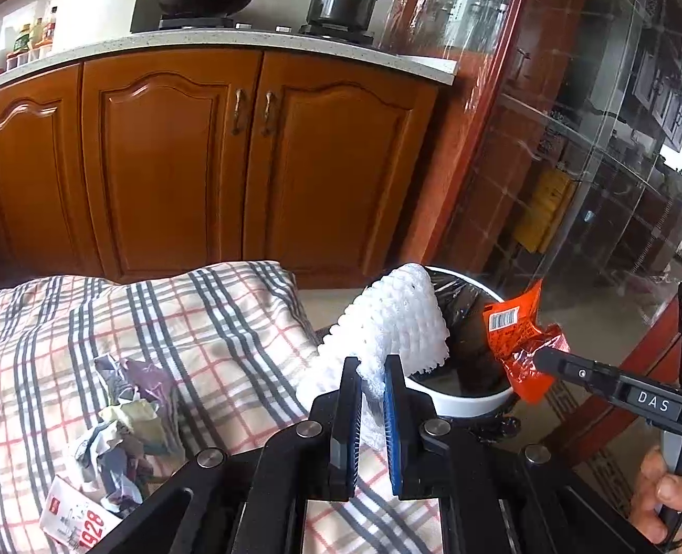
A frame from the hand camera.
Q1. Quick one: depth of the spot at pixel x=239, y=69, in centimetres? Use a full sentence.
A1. The spot at pixel x=239, y=69 lies at roughly 59.7 centimetres from the camera.

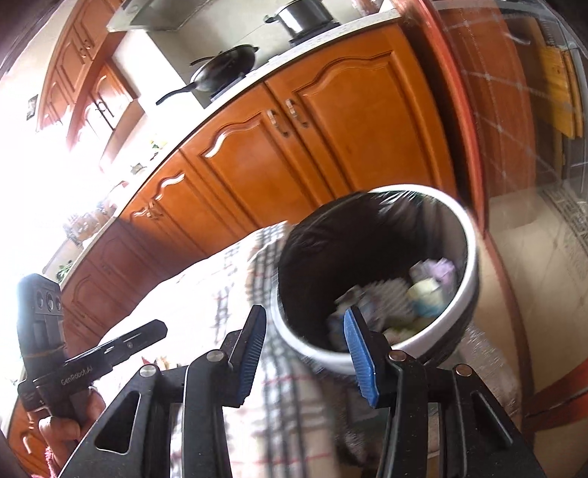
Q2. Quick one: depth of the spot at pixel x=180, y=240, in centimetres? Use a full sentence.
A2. The spot at pixel x=180, y=240 lies at roughly 125.3 centimetres from the camera.

